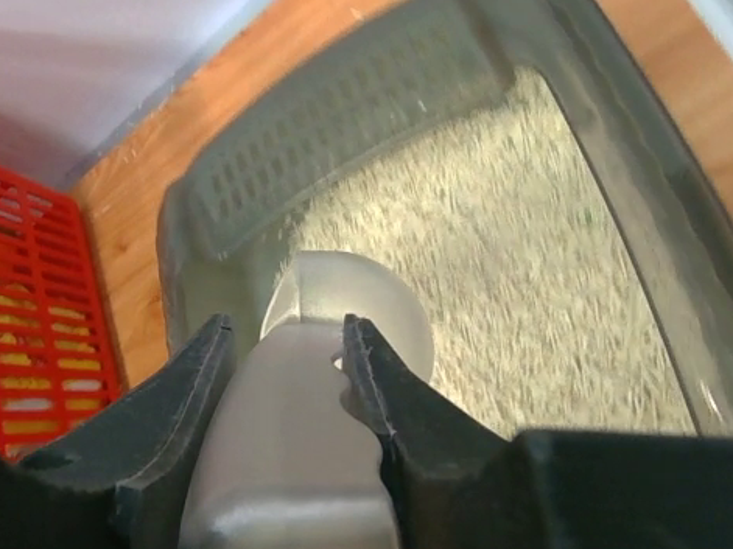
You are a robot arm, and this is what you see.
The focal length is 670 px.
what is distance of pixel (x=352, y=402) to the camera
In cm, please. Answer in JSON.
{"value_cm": 10.4}
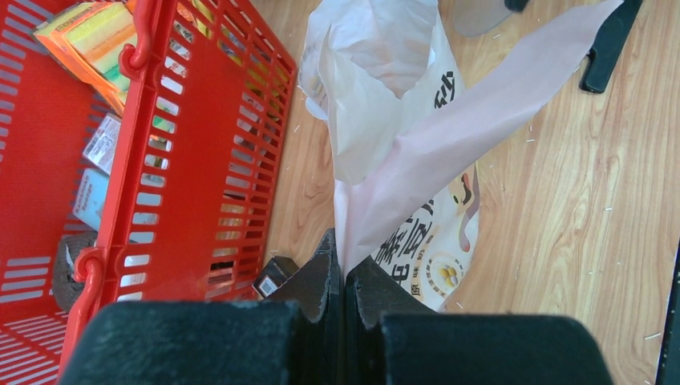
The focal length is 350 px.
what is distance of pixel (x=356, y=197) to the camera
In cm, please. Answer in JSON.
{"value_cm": 10.7}
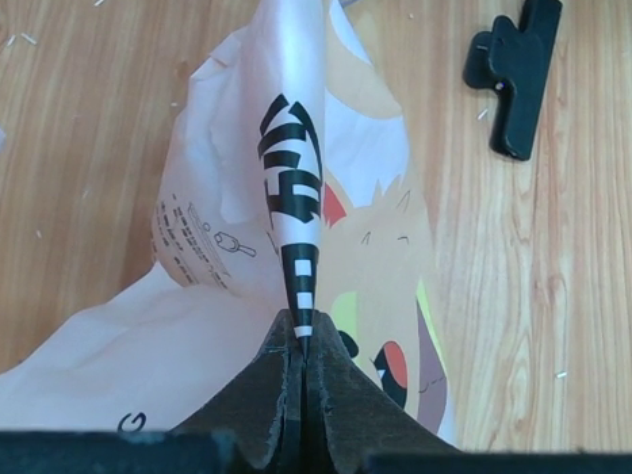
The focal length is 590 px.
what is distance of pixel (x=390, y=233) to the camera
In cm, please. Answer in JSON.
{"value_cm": 18.7}
